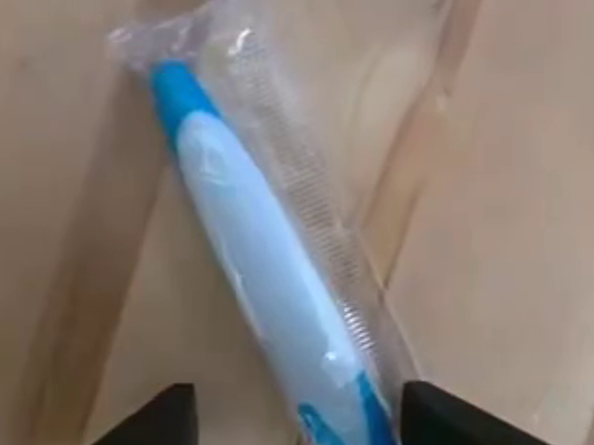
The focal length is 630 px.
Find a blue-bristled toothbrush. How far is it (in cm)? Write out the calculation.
Pixel: (277, 281)
Edge pixels: (275, 371), (349, 333)
Apparent size = sqrt((349 - 275)^2 + (371 - 333)^2) = 83 px
Actual size: about 1.3 cm
Distance = focal length * actual size / apparent size = 630 * 1.3 / 83 = 9.9 cm
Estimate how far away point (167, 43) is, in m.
0.100
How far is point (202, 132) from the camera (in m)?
0.094
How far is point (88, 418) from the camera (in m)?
0.103
